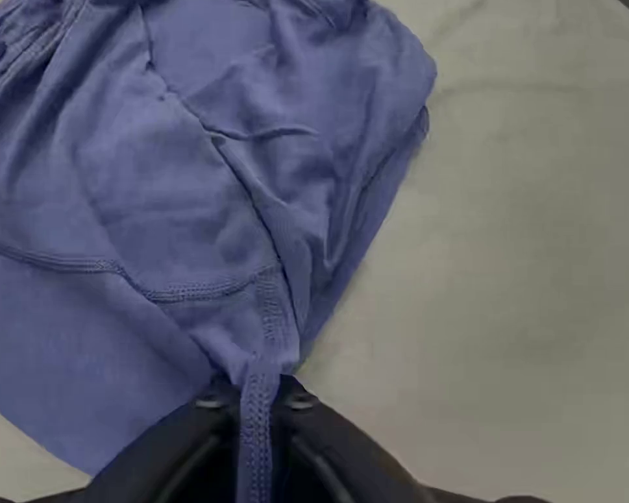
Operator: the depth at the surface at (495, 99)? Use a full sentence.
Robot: In camera coordinates, the surface at (495, 99) has a depth of 22.6 centimeters.
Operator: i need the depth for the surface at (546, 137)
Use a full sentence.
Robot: The surface at (546, 137) lies at roughly 21.5 centimeters from the camera.
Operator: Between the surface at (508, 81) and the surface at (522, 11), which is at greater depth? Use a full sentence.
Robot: Comparing the surface at (508, 81) with the surface at (522, 11), the object at greater depth is the surface at (522, 11).
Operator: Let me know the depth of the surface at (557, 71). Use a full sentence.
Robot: In camera coordinates, the surface at (557, 71) has a depth of 26.6 centimeters.
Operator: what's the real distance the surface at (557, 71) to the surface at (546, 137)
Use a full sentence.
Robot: Measured in 3D, the distance from the surface at (557, 71) to the surface at (546, 137) is 11.8 centimeters.
